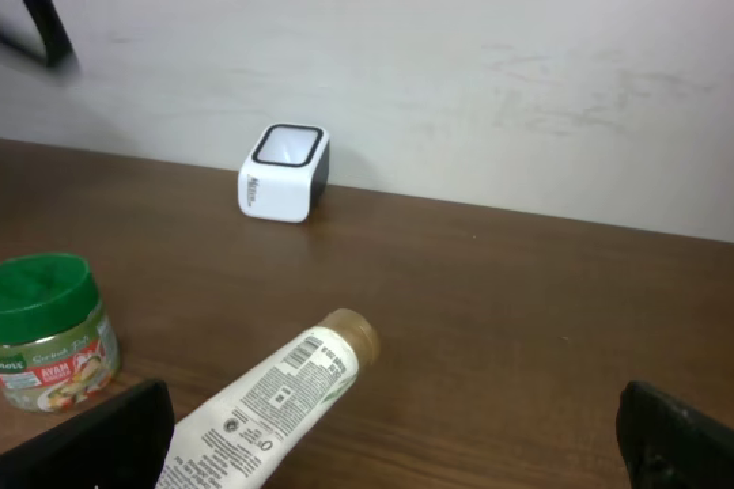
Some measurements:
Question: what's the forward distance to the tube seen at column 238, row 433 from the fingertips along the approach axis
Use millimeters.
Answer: 102 mm.

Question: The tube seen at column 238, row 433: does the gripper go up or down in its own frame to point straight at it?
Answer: Down.

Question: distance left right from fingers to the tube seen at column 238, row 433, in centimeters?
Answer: Left: 8.3 cm.

